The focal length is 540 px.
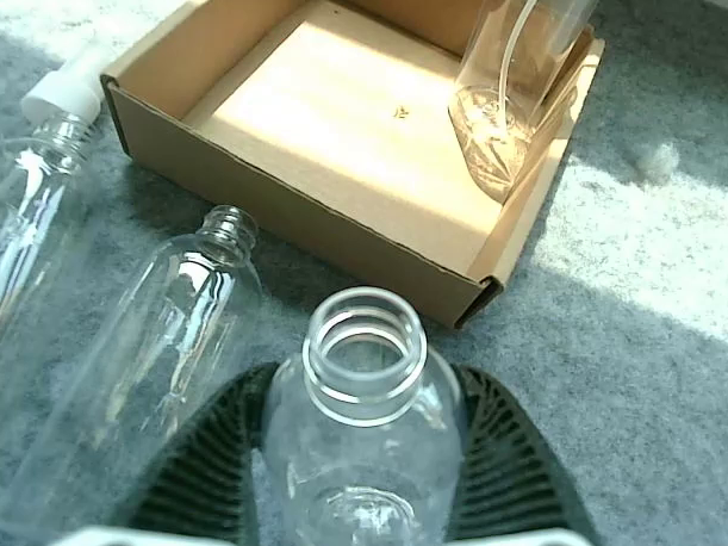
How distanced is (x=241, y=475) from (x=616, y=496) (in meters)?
0.151

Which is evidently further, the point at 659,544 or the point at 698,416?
the point at 698,416

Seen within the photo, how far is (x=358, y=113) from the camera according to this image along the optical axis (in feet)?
0.827

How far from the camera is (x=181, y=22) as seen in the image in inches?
7.98

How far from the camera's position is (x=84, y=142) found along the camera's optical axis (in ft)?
0.675

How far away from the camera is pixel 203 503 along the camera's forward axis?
0.085m

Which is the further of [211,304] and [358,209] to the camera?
[358,209]

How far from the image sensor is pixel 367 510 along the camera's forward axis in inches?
4.34

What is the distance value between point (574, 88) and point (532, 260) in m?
0.075

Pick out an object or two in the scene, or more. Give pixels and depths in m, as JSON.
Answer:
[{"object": "uncapped bottle", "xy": [361, 466], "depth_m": 0.108}]

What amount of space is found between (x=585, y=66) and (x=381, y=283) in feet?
0.445

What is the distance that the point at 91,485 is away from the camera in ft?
0.537

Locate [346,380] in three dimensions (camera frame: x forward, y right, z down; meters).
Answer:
(0.100, -0.003, 0.020)

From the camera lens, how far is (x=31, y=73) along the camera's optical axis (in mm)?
234

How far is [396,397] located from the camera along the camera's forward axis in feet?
0.338

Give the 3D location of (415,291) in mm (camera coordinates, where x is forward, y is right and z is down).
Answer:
(195, 19, 7)

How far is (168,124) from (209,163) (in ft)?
0.059

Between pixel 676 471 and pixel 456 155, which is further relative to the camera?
pixel 456 155
